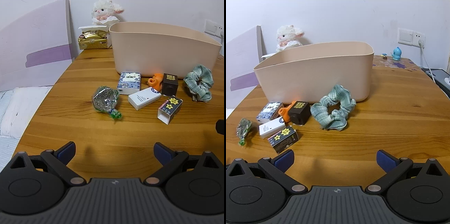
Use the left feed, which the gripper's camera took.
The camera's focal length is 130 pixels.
Work out how far the blue-and-white patterned pack @ (129,82) is from the camera's viewpoint. Reply in plain English.
Answer:
The distance between the camera and the blue-and-white patterned pack @ (129,82) comes out to 26.2 cm.
distance from camera to the small dark brown cube box @ (169,84)? Reply in plain English.
Answer:
Looking through the camera, the small dark brown cube box @ (169,84) is about 23.9 cm away.
Depth comparison between the wooden worktop @ (97,134) and the fluffy white lamb plush @ (105,11): which is farther? Reply in plain English.
Answer:
Of the wooden worktop @ (97,134) and the fluffy white lamb plush @ (105,11), the more remote from the camera is the fluffy white lamb plush.
Check whether the distance from the camera to point (80,109) is below 40 cm.
Answer:
yes
